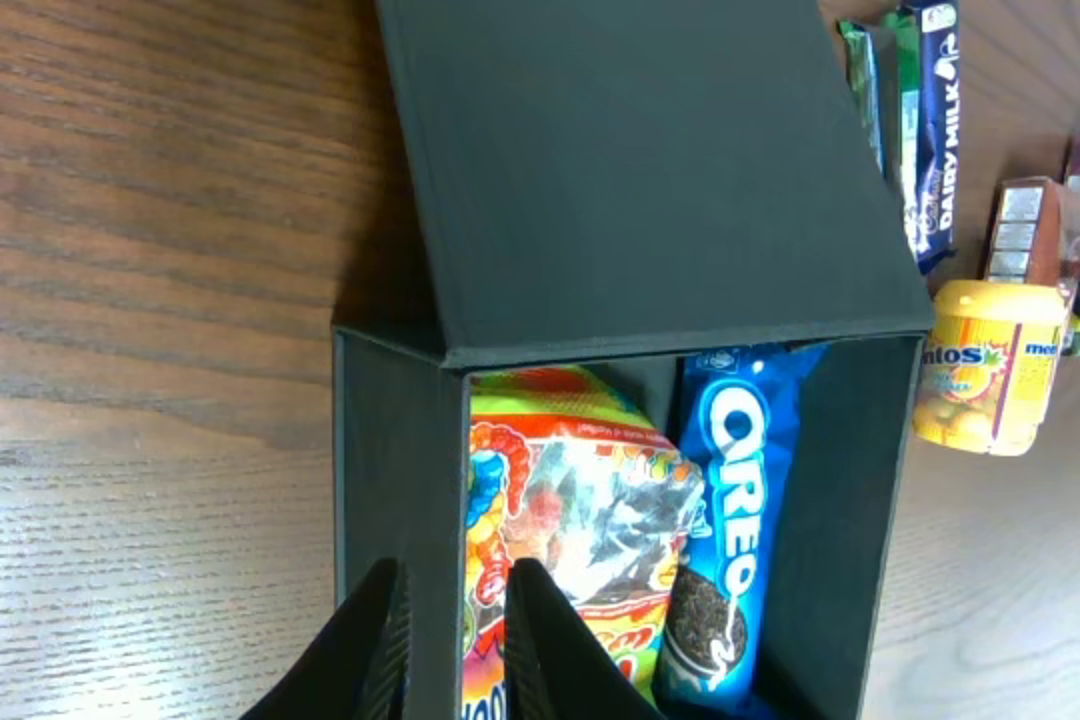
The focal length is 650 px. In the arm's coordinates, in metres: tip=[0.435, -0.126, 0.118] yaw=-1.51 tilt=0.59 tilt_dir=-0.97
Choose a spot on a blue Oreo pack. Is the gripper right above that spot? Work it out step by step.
Blue Oreo pack: pixel (739, 393)
Where the gripper would land: (248, 410)
Offset right in the image: about 0.184 m
Offset up in the image: about -0.005 m (measured parallel to the ground, though from here the point appears above the landing spot)
Image right, in the arm's axes = (cos(yaw), sin(yaw)) = (cos(-1.51), sin(-1.51)) = (0.061, -0.998)
Image up, in the arm's axes = (-sin(yaw), cos(yaw)) = (0.998, 0.061)
Move = offset right * image right + offset up * image up = 0.184 * (0.061, -0.998) + (-0.005) * (0.998, 0.061) = (0.006, -0.184) m
Target = tip + move = (0.435, -0.126) + (0.006, -0.184) = (0.441, -0.310) m
Distance to move = sqrt(0.006^2 + (-0.184)^2) = 0.184 m
Lined up (within 0.02 m)? 0.184 >= 0.02, so no
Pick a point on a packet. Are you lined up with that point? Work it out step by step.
Packet: pixel (583, 497)
Where the gripper would land: (248, 410)
Offset right in the image: about 0.104 m
Offset up in the image: about -0.034 m
Image right, in the arm's axes = (cos(yaw), sin(yaw)) = (cos(-1.51), sin(-1.51)) = (0.061, -0.998)
Image up, in the arm's axes = (-sin(yaw), cos(yaw)) = (0.998, 0.061)
Move = offset right * image right + offset up * image up = 0.104 * (0.061, -0.998) + (-0.034) * (0.998, 0.061) = (-0.028, -0.106) m
Target = tip + move = (0.435, -0.126) + (-0.028, -0.106) = (0.407, -0.232) m
Distance to move = sqrt((-0.028)^2 + (-0.106)^2) = 0.110 m
Lined up (within 0.02 m)? 0.110 >= 0.02, so no
